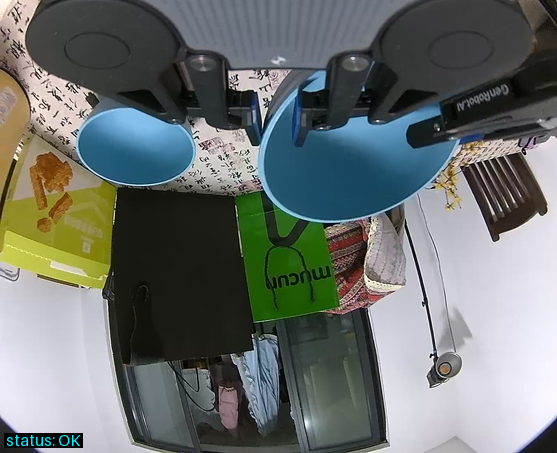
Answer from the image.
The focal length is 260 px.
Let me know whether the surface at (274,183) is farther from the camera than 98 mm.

yes

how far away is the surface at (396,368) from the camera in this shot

1476 mm

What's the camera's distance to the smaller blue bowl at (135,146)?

329 mm

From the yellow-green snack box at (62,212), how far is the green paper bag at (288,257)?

427 mm

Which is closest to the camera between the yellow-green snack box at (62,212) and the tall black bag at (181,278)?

the yellow-green snack box

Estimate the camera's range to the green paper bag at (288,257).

511 mm

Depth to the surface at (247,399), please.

2124 mm

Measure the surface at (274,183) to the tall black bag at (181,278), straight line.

367 mm

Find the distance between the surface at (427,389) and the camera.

1323 mm

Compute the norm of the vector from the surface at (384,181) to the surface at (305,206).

72 mm

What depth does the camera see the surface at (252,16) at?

41 mm

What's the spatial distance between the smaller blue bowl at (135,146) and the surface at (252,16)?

353 mm

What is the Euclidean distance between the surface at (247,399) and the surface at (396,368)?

1597 mm

